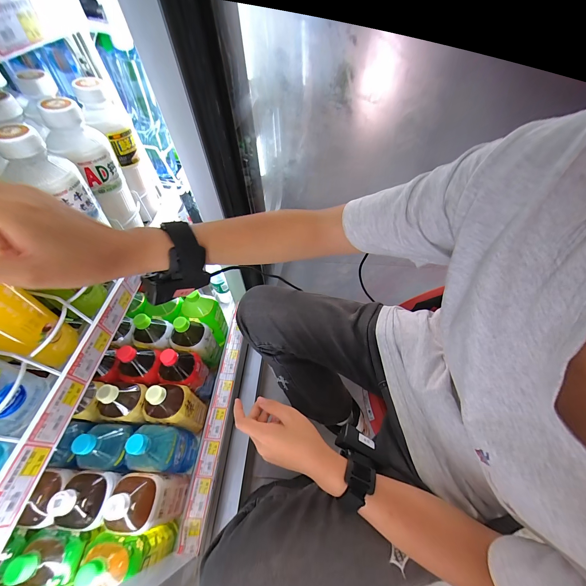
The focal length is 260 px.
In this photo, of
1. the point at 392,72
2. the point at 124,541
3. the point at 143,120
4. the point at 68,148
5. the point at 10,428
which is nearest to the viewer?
the point at 10,428

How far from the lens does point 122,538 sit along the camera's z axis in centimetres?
41.1

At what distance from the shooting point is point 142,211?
0.468m

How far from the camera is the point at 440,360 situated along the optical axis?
0.387 metres

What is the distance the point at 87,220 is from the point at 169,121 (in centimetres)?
30.8

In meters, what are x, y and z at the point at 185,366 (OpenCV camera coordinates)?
(-0.232, 0.160, 0.561)

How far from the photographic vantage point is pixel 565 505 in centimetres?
18.3

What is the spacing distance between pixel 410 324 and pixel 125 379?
1.976 feet

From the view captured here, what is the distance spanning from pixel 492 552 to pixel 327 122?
1.837 ft

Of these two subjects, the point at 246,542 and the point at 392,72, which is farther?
the point at 392,72

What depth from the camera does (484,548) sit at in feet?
0.901

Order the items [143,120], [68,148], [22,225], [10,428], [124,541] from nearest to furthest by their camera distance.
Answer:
[22,225] → [10,428] → [68,148] → [124,541] → [143,120]

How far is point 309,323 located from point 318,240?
0.772 feet

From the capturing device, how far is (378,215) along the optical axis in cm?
26.8

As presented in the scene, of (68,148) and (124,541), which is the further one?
(124,541)

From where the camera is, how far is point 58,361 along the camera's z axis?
331 mm

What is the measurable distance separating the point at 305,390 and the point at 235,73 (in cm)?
62.2

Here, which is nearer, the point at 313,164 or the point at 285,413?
the point at 285,413

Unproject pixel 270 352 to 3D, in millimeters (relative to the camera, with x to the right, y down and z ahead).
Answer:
(-49, 128, 554)

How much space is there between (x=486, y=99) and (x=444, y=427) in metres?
0.485

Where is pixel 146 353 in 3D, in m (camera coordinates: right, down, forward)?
(-0.329, 0.136, 0.585)

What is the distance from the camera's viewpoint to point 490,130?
1.447 ft

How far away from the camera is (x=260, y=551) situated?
28.6cm
